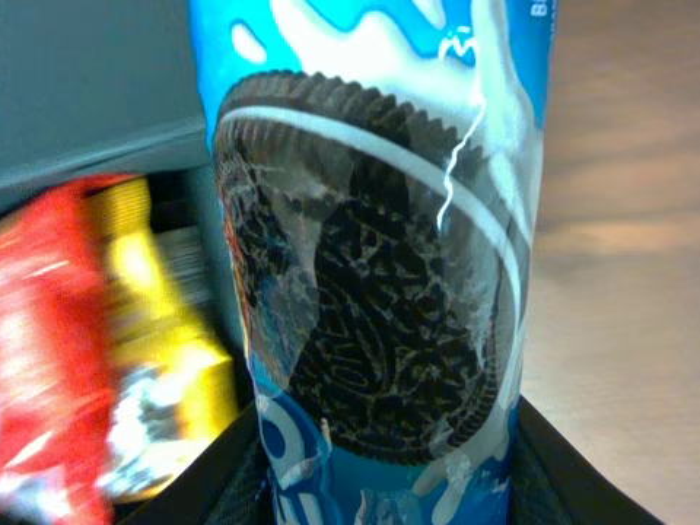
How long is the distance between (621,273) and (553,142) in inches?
2.81

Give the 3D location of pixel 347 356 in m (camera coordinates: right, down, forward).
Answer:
(0.000, 0.013, 0.064)

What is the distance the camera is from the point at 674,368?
0.729 feet

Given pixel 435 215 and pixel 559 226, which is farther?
pixel 559 226

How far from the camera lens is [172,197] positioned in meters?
0.243

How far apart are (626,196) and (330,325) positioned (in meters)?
0.201

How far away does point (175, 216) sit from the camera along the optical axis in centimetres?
24.5

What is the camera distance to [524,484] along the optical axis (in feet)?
0.232

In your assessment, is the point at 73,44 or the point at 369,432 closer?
the point at 369,432

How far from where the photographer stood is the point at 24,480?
0.656ft

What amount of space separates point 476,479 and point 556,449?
0.041 feet

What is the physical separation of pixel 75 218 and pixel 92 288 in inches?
1.21

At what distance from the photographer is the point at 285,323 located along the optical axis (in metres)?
0.066

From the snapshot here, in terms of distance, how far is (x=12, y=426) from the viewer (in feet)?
0.672

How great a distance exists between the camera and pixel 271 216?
0.207 feet

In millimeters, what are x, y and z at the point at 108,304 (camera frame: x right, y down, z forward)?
(-106, 18, 216)

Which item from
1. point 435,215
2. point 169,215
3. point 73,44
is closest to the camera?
point 435,215

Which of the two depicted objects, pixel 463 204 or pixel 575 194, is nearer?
pixel 463 204

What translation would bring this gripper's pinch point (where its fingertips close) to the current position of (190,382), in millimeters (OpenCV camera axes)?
(-79, 21, 129)

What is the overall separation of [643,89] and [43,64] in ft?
0.847

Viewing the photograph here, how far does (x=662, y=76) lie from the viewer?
19.8 cm

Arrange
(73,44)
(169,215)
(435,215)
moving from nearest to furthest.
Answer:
(435,215) < (73,44) < (169,215)

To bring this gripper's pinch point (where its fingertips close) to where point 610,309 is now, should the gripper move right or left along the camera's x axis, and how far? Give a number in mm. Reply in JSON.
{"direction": "right", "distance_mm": 122}

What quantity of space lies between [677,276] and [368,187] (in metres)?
0.217

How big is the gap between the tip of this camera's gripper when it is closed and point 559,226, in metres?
0.166

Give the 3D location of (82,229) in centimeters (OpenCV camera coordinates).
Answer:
(-11.4, -1.4, 20.9)

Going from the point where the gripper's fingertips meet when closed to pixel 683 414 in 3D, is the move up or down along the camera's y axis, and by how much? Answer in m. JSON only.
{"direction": "down", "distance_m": 0.042}
